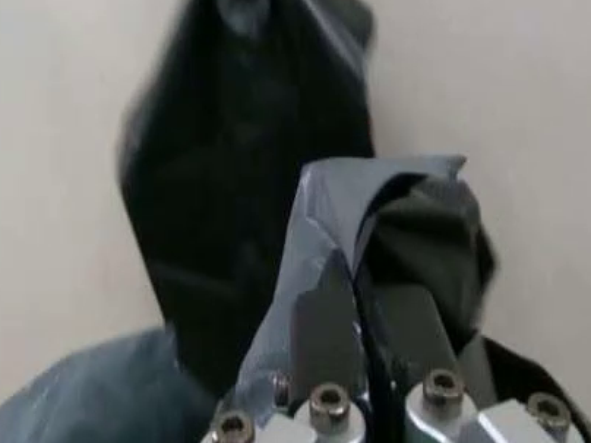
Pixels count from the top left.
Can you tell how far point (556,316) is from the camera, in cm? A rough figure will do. Point (556,316) sits about 42 centimeters away.
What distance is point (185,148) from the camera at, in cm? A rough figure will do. 43 centimeters.
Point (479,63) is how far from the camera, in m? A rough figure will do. Point (479,63) sits about 0.40 meters away.
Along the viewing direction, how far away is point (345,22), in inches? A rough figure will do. Its depth is about 13 inches.
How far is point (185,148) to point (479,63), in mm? I'd say 257 millimeters.
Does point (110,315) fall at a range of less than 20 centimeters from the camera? nope
